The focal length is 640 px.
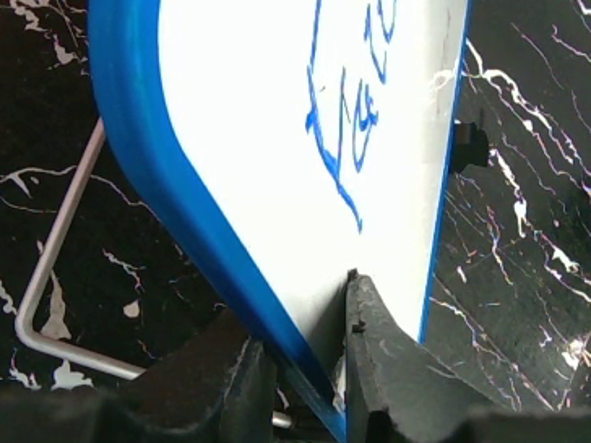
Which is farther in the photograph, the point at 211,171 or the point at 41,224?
the point at 41,224

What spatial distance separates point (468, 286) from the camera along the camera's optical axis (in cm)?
31.2

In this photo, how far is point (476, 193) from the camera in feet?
1.09

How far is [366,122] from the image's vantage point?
0.508 ft

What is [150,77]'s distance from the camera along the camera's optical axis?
0.222 ft

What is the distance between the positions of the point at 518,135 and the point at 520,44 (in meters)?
0.07

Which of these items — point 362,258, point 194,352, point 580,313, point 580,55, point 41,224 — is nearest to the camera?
point 194,352

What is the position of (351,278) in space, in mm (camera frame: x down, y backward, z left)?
(13, -147, -13)

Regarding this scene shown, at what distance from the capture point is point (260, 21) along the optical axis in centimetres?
9.2

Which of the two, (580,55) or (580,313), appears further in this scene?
(580,55)

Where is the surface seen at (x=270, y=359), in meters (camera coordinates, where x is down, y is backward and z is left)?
(0.024, -0.109, 0.004)

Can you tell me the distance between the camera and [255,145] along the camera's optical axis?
0.309 ft

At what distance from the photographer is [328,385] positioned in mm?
128

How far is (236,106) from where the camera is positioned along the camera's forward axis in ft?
0.28

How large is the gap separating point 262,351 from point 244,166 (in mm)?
31

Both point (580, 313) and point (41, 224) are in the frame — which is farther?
point (580, 313)

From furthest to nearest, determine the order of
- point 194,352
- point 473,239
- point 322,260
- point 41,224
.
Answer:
point 473,239 → point 41,224 → point 322,260 → point 194,352

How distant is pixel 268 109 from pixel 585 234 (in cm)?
32.8

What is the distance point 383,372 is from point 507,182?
11.07 inches

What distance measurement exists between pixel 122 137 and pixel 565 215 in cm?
34.6

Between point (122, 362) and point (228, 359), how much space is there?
0.14m

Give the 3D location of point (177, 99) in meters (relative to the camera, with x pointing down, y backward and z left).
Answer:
(-0.014, -0.073, 0.013)

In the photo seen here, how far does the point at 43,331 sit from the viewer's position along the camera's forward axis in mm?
209
